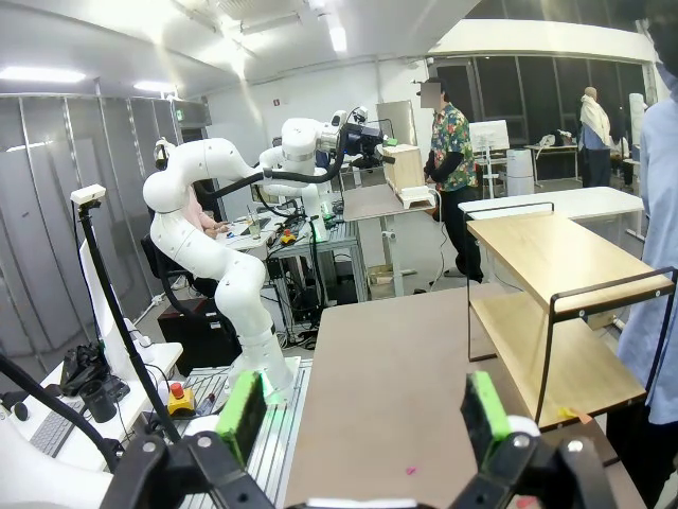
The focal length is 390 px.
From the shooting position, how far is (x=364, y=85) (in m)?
4.711

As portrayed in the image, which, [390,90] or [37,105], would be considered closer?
[37,105]

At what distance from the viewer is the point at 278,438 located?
89.3cm

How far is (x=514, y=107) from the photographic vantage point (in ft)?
14.771

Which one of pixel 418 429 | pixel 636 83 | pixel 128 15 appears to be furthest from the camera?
pixel 636 83

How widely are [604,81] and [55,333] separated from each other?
699.6 cm

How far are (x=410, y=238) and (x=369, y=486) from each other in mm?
2423

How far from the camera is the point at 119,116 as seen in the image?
3.761 m

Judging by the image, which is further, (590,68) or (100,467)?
(590,68)

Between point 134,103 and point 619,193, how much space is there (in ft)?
16.250

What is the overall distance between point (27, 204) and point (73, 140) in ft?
3.001

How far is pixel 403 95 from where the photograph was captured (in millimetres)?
4692

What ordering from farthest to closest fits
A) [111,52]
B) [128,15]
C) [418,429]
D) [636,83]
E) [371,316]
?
1. [636,83]
2. [111,52]
3. [128,15]
4. [371,316]
5. [418,429]

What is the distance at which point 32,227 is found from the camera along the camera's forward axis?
2479mm

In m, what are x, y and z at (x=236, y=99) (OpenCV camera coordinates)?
(-1.276, -2.305, 4.949)

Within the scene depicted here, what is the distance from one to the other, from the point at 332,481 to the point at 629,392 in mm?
508

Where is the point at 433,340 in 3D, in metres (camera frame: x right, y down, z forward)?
(0.267, 0.192, 0.945)

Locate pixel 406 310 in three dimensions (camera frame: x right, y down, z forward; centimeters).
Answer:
(23.3, 13.5, 114.1)

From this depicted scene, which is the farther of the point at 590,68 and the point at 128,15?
the point at 590,68

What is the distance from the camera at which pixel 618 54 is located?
146.27 inches

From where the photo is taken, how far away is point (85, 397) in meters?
0.960

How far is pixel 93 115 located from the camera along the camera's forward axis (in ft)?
10.929

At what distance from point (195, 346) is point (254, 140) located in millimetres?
3631
